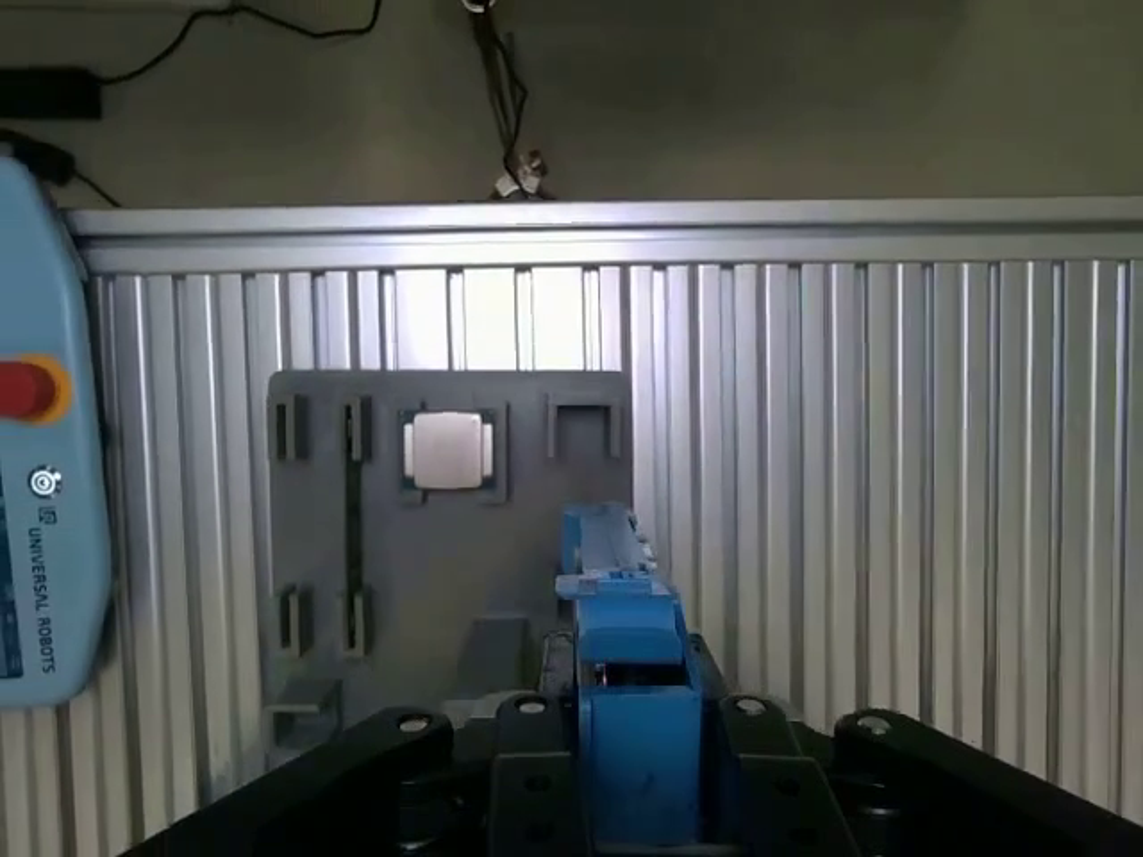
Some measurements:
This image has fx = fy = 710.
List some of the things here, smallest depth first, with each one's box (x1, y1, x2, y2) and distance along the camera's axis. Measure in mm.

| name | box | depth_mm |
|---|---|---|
| white square block | [405, 412, 491, 489] | 390 |
| gray plastic board | [261, 371, 632, 752] | 406 |
| black power adapter | [0, 66, 102, 120] | 1185 |

